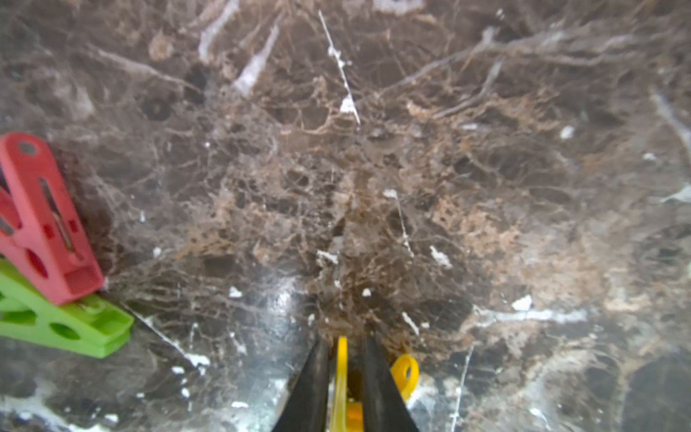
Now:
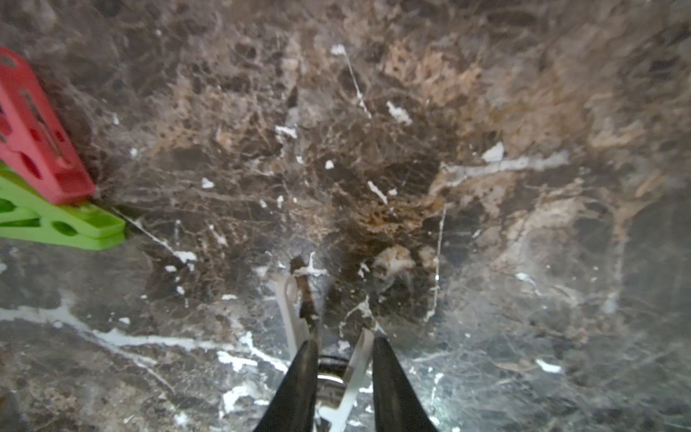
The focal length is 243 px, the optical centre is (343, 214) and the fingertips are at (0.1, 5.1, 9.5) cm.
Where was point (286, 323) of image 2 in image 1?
out of view
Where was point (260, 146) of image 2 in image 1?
[298, 265]
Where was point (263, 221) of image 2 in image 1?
[289, 336]
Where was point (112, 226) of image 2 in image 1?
[120, 329]
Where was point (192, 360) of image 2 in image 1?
out of view
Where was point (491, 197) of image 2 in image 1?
[516, 341]
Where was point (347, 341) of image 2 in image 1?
out of view
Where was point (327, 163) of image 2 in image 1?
[365, 290]
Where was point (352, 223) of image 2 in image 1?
[381, 348]
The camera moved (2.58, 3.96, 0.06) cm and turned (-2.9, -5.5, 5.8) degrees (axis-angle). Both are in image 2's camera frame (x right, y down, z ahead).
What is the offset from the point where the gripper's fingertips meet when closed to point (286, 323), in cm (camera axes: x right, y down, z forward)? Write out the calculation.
Match in image 1: out of view, so can't triangulate
Depth by eye ≈ 10.3 cm
Right of the camera ≈ -2.4 cm
Down from the camera ≈ 4.3 cm
From the fingertips = (right, down, depth) - fingertips = (-2.4, 4.3, 10.3) - (0.1, 5.1, 9.5) = (-2.5, -0.8, 0.8) cm
Between the fingers? maybe
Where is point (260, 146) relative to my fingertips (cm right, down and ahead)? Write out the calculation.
Match in image 1: (298, 265)
Lens distortion: small
With the camera's turn undone = (298, 265) rotated by (2.9, 5.5, -5.8) degrees = (327, 255)
Shift in y = 255 - 146 = 109 px
Pixels from centre = 255 - 214 = 41 px
Depth = (focal length · move down - pixels from centre · move ahead) / shift = (243 · 3.96 - 41 · 0.06) / 109 = (962.28 - 2.46) / 109 = 959.82 / 109 = 8.8 cm
Right of the camera ≈ -3.0 cm
Down from the camera ≈ -2.3 cm
From the fingertips = (right, down, depth) - fingertips = (-3.0, -2.3, 8.8) - (0.1, 5.1, 9.5) = (-3.1, -7.4, -0.7) cm
Between the fingers? no
